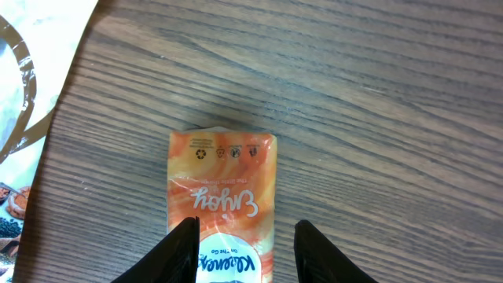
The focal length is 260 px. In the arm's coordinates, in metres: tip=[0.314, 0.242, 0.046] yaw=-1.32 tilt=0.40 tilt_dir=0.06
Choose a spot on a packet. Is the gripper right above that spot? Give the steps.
Packet: at (221, 160)
Going straight down, the gripper lands at: (245, 216)
Offset right in the picture ≈ -0.011 m
Offset up in the picture ≈ 0.025 m
Picture right, in the arm's axes = (cos(yaw), sin(yaw)) = (cos(-1.32), sin(-1.32)) = (0.248, -0.969)
Picture up, in the arm's axes = (-sin(yaw), cos(yaw)) = (0.969, 0.248)
Move = offset right × picture right + offset up × picture up = -0.011 × (0.248, -0.969) + 0.025 × (0.969, 0.248) = (0.021, 0.017) m
New position = tip + move = (0.314, 0.242) + (0.021, 0.017) = (0.335, 0.259) m
Distance to move = √(0.021² + 0.017²) = 0.027 m
Lined up (within 0.02 m)? 0.027 ≥ 0.02, so no
